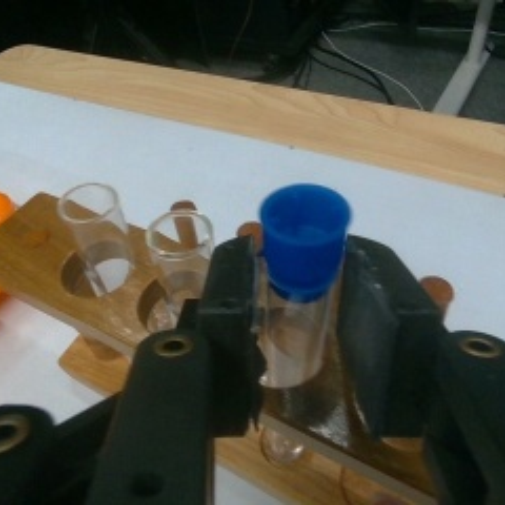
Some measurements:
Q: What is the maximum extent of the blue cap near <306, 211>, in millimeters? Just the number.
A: 18
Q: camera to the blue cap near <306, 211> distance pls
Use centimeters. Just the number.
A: 7.2
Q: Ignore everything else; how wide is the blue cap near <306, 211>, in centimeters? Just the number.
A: 1.2
